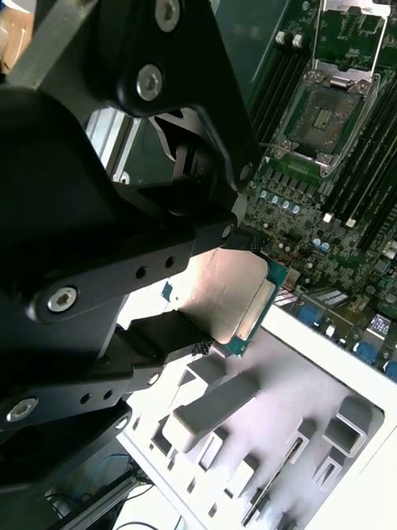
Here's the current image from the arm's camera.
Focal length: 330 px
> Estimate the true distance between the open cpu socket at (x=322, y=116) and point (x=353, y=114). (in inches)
1.1 inches
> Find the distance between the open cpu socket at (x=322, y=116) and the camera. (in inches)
13.0 inches
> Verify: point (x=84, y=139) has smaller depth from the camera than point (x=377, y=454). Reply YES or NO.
YES
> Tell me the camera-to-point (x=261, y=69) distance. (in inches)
14.3 inches
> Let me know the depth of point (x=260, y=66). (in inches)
14.2 inches
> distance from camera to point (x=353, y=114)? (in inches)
12.3 inches
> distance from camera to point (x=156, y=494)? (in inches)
55.2 inches
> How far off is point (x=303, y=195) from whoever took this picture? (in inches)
13.4 inches
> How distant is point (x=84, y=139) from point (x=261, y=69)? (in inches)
14.6 inches
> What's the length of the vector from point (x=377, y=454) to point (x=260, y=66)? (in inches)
16.6 inches
